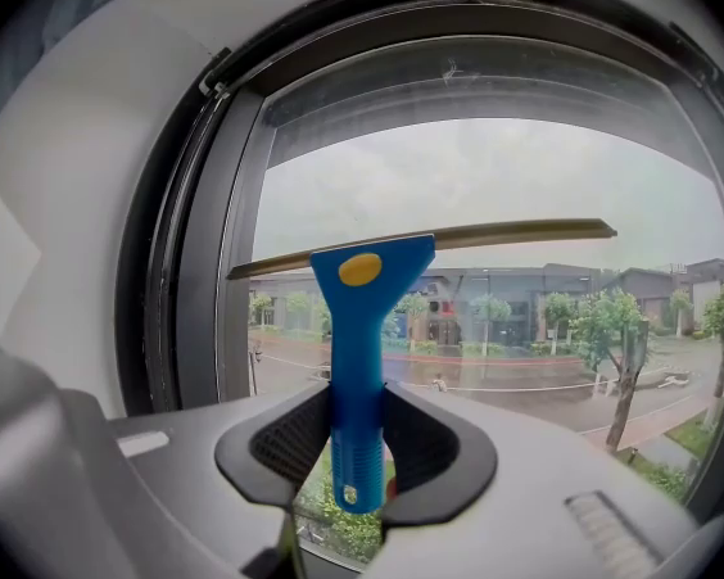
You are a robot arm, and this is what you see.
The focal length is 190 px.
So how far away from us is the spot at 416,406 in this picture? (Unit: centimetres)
7.2 cm
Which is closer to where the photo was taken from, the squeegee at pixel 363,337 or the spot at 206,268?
The squeegee at pixel 363,337
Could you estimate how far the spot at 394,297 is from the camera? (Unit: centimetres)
9.6 cm
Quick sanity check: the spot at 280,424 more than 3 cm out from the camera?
Yes
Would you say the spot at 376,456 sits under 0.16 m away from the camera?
Yes
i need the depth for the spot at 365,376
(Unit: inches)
3.6 in
